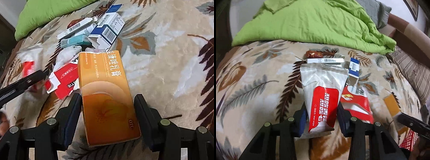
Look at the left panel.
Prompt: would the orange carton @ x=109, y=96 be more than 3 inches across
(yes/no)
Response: no

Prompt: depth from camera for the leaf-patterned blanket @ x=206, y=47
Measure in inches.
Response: approx. 6.2 inches

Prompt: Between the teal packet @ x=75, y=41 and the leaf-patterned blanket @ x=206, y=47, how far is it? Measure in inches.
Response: approx. 9.8 inches

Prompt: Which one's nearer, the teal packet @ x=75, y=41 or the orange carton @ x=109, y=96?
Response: the orange carton

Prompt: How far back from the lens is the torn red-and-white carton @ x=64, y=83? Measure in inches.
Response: approx. 7.4 inches

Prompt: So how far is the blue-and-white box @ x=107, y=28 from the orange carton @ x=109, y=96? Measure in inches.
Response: approx. 6.9 inches

